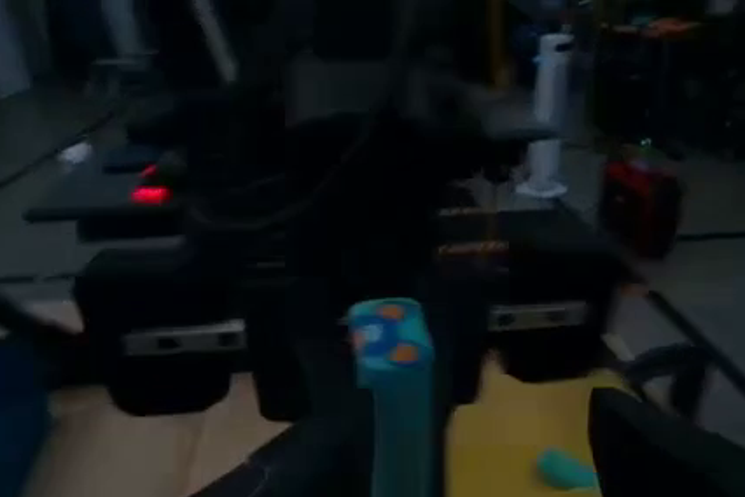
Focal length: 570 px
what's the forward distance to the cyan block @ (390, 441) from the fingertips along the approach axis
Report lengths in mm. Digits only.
18
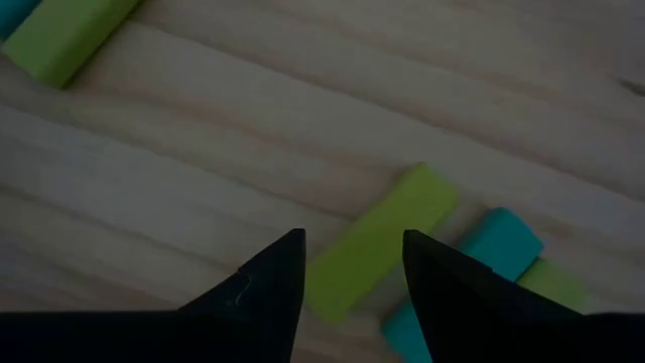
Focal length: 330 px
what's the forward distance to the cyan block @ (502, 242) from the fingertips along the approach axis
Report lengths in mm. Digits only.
21
